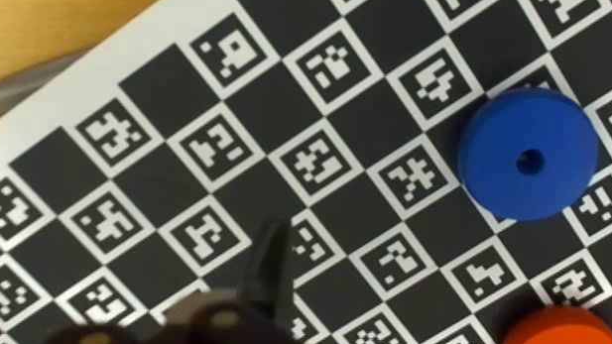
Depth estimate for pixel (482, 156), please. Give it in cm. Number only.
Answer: 19.4
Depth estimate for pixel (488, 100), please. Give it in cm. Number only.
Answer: 19.9
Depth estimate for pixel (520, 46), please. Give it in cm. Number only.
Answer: 19.3
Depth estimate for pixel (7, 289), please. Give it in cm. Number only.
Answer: 22.7
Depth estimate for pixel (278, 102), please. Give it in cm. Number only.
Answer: 20.1
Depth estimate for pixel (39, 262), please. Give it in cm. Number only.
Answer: 22.3
